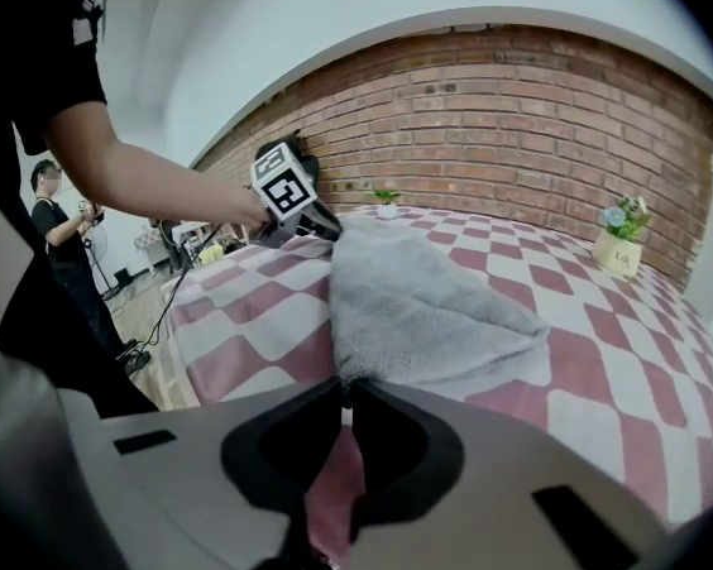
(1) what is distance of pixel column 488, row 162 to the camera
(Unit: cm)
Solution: 50.1
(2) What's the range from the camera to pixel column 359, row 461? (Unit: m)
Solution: 0.084
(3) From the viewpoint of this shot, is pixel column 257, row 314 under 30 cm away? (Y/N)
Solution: Y
